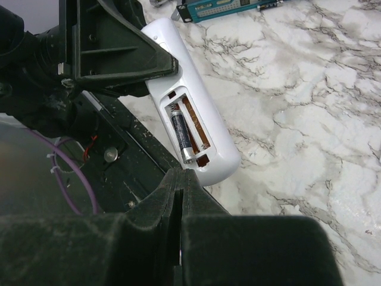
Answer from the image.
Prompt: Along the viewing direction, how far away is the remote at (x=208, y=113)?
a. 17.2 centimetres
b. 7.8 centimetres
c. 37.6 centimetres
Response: a

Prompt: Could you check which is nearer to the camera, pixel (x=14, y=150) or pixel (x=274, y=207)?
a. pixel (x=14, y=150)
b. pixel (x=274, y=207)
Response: b

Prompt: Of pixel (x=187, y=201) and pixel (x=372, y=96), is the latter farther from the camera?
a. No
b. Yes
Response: b

